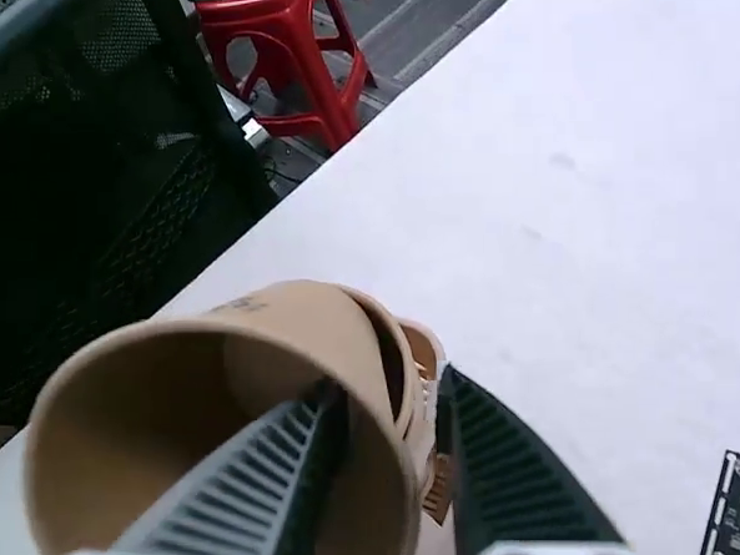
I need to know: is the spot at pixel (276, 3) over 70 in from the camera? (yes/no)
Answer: no
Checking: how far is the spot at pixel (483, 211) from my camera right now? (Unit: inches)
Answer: 14.2 in
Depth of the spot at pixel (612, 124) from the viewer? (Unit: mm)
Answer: 368 mm
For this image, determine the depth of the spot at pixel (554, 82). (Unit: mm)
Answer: 391 mm
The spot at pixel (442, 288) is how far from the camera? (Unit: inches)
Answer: 13.6 in
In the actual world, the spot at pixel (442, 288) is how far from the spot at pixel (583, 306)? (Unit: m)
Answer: 0.080 m
